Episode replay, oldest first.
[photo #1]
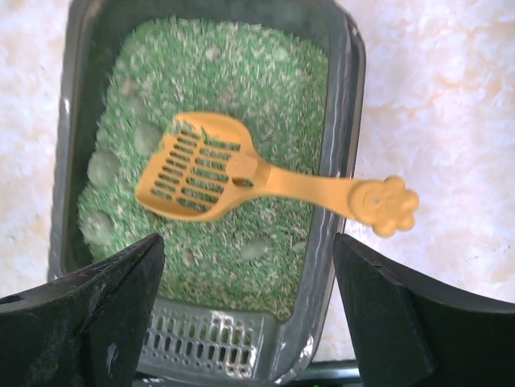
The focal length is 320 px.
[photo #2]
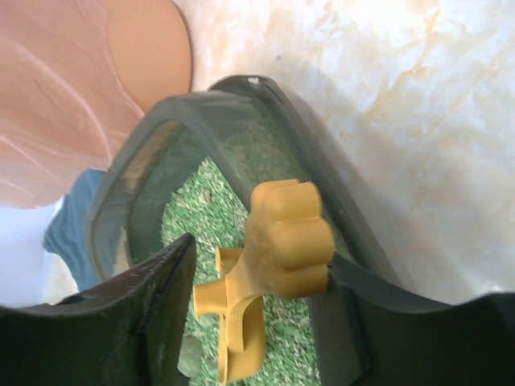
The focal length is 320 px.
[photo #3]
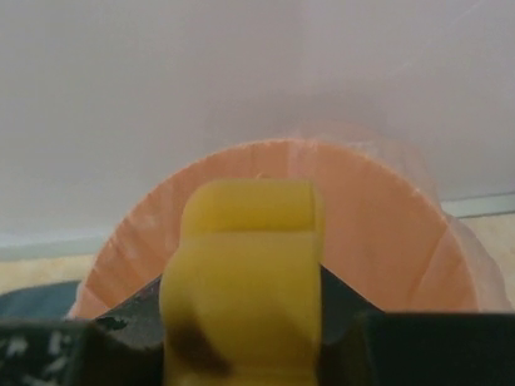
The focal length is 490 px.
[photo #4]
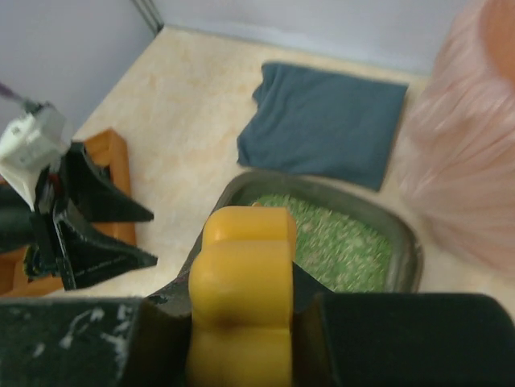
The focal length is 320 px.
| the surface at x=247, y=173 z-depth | 38.5 centimetres |
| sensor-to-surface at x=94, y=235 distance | 28.1 centimetres |
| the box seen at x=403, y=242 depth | 30.3 centimetres |
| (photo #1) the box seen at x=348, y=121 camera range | 24.3 centimetres |
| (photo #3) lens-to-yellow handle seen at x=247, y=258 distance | 6.5 centimetres |
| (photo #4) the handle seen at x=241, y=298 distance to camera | 6.0 centimetres |
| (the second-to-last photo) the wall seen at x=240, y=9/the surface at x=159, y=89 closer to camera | the wall seen at x=240, y=9 |
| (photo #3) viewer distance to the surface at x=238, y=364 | 6.3 centimetres |
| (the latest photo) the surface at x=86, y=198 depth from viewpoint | 34.0 centimetres |
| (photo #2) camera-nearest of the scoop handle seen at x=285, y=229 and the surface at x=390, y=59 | the scoop handle seen at x=285, y=229 |
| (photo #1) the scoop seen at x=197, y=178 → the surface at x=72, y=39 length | 15.1 centimetres |
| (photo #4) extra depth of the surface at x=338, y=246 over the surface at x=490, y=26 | 16.9 centimetres |
